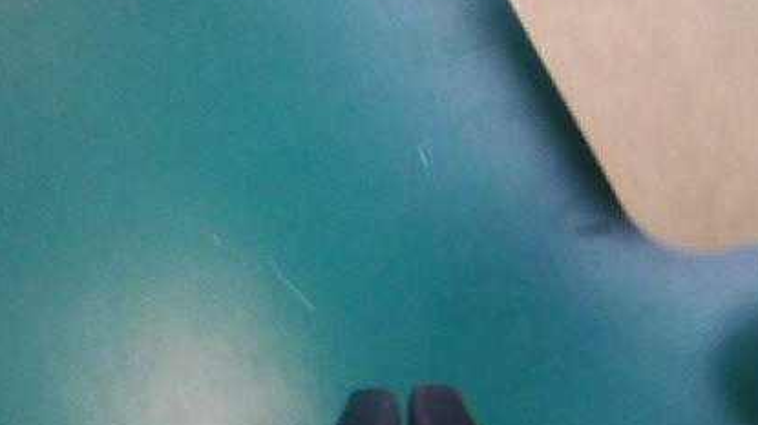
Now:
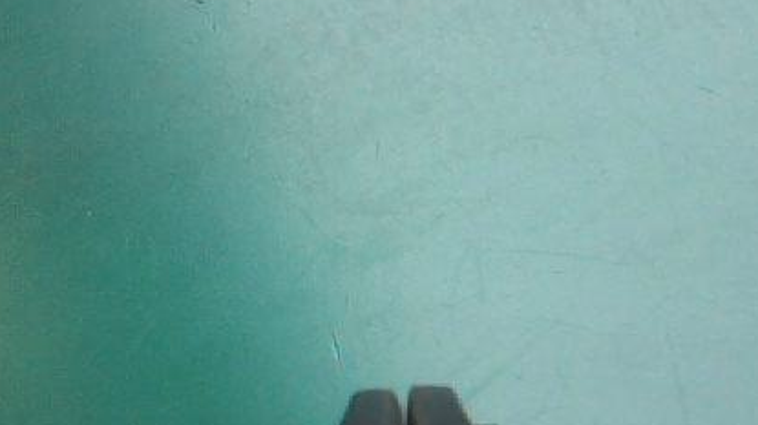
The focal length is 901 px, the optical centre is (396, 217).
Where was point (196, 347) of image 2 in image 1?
[274, 151]
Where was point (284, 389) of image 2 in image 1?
[372, 196]
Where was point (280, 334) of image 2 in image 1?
[364, 136]
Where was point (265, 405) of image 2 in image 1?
[353, 214]
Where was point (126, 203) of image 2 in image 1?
out of view
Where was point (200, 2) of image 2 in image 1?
out of view
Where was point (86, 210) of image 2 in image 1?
out of view
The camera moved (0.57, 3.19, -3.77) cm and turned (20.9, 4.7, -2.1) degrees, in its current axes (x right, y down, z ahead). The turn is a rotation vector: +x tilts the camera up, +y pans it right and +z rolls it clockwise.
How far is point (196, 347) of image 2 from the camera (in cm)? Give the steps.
Match in image 1: (274, 151)
Lens distortion: small
With the camera's turn undone = (274, 151) rotated by (-20.9, -4.7, 2.1) degrees = (187, 483)
Parallax in y = 483 - 347 = 136 px
Pixels from centre = 483 - 217 = 266 px
Depth = (focal length * move down - pixels from centre * move ahead) / parallax = (901 * 3.19 - 266 * (-3.77)) / 136 = (2874.19 - (-1002.82)) / 136 = 3877.01 / 136 = 28.5 cm
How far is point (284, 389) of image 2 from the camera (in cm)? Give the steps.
Match in image 1: (372, 196)
Lens distortion: small
With the camera's turn undone = (372, 196) rotated by (-20.9, -4.7, 2.1) degrees = (288, 536)
Parallax in y = 536 - 389 = 147 px
Pixels from centre = 536 - 217 = 319 px
Depth = (focal length * move down - pixels from centre * move ahead) / parallax = (901 * 3.19 - 319 * (-3.77)) / 147 = (2874.19 - (-1202.63)) / 147 = 4076.82 / 147 = 27.7 cm
